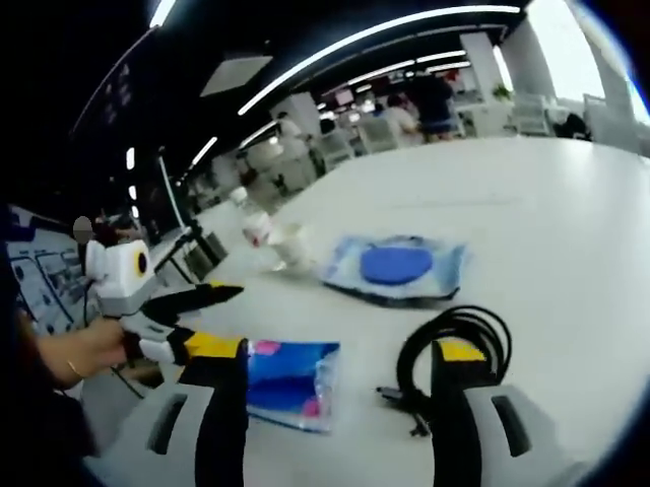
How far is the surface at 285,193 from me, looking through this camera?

Around 4.490 meters.

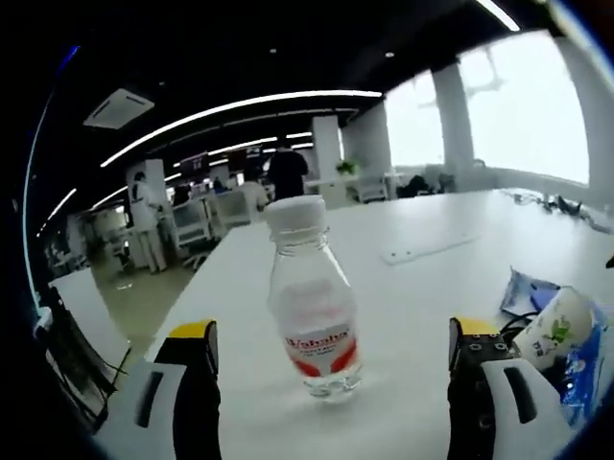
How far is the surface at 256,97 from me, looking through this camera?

Around 2.992 meters.

